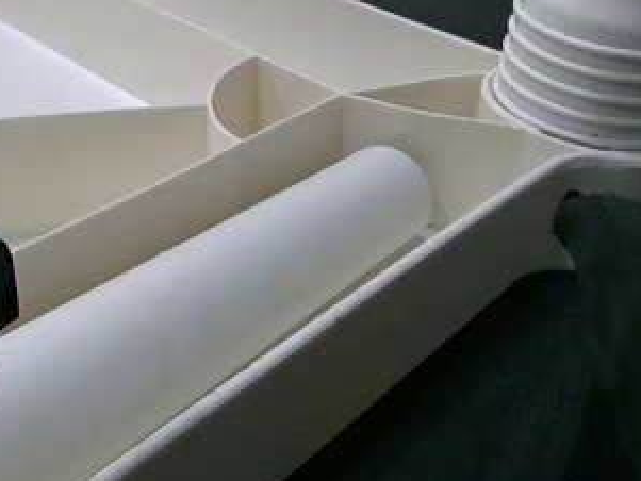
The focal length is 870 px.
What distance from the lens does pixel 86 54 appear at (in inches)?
11.62

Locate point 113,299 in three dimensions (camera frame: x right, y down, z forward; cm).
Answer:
(-3.8, 1.1, 15.9)

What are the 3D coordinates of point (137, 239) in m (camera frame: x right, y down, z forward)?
(-0.040, 0.000, 0.190)

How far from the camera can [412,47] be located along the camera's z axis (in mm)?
254

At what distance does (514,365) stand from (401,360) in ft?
0.093

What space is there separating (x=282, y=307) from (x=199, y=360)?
0.92 inches

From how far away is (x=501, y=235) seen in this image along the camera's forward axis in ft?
0.635

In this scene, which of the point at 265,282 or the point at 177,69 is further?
the point at 177,69

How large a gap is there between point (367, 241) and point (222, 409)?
0.234 ft

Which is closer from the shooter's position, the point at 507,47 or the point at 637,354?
the point at 637,354

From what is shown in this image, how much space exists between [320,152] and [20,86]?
121 mm

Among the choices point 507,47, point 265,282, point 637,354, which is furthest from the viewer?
point 507,47

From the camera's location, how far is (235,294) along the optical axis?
0.545 feet

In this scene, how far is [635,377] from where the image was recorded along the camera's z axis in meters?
0.090

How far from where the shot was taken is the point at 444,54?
0.247 m

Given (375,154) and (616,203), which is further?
(375,154)

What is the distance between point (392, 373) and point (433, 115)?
70 mm

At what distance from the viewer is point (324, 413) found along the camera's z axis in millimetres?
164

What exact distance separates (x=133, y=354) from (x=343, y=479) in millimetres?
47

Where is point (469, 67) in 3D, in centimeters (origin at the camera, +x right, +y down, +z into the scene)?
(4.2, -4.8, 24.3)

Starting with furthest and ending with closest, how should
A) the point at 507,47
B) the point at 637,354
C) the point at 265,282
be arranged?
the point at 507,47
the point at 265,282
the point at 637,354

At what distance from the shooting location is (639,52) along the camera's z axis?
19.3 centimetres

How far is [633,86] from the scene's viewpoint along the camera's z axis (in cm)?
19.7
